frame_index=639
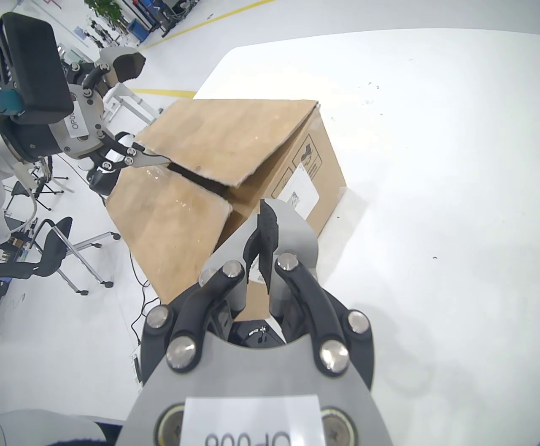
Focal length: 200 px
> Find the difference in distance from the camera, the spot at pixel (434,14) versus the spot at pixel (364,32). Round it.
approx. 60 centimetres
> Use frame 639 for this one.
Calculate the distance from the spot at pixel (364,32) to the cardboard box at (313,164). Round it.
approx. 42 centimetres
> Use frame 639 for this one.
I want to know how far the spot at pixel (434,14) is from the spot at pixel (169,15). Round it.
approx. 528 centimetres
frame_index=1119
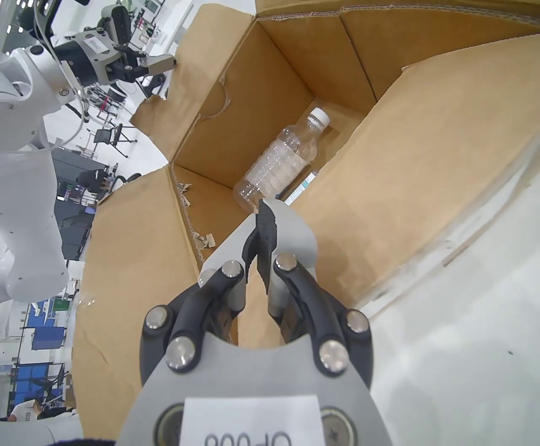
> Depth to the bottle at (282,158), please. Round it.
approx. 31 centimetres
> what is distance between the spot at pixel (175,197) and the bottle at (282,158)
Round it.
approx. 16 centimetres
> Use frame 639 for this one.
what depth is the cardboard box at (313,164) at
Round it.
approx. 23 centimetres
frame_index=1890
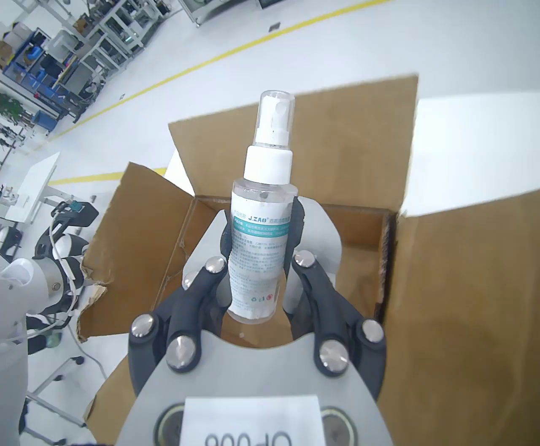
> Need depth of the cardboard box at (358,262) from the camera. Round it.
approx. 34 centimetres
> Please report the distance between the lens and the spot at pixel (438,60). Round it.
approx. 102 centimetres
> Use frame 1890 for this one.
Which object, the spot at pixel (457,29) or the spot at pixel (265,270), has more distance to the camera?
the spot at pixel (457,29)
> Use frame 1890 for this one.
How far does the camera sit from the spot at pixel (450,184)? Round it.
approx. 32 centimetres
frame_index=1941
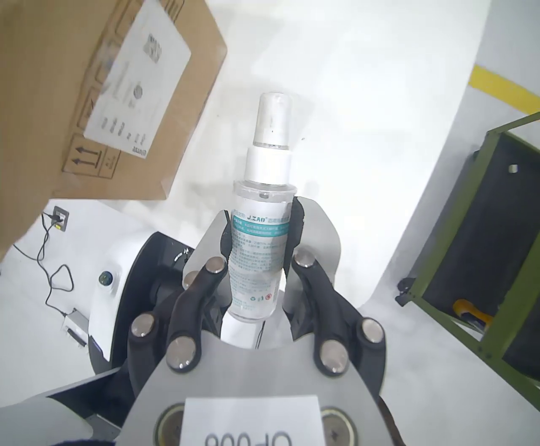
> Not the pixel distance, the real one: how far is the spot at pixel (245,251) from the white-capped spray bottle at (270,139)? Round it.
approx. 6 centimetres
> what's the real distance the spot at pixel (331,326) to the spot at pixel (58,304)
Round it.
approx. 166 centimetres
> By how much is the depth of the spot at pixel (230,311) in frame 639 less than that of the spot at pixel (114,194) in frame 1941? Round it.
13 centimetres
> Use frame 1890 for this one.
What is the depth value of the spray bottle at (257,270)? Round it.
approx. 12 centimetres
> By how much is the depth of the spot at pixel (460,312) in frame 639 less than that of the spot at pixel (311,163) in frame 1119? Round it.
11 centimetres
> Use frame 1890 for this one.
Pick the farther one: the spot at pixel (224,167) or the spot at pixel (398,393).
the spot at pixel (224,167)
